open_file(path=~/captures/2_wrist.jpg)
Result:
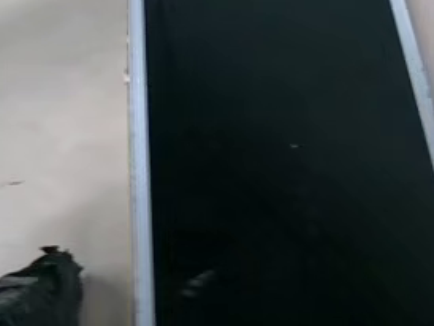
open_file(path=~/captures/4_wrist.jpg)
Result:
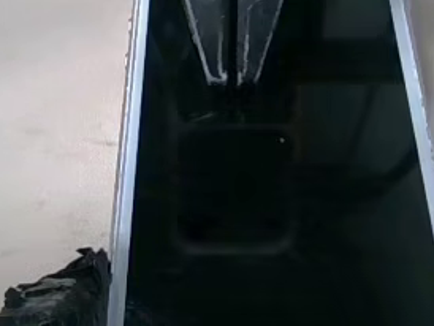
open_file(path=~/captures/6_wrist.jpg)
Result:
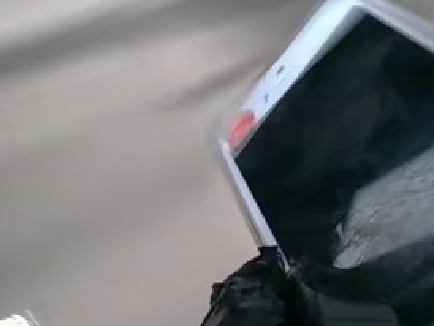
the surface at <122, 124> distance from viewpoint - 234 mm
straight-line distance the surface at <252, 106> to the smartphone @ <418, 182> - 70 mm
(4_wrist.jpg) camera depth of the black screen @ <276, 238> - 100 mm
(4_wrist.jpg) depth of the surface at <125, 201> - 106 mm
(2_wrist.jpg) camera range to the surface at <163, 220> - 102 mm
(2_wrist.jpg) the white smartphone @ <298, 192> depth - 103 mm
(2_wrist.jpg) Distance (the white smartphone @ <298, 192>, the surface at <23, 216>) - 49 mm
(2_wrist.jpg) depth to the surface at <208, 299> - 94 mm
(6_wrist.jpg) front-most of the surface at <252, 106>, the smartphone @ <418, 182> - the smartphone @ <418, 182>
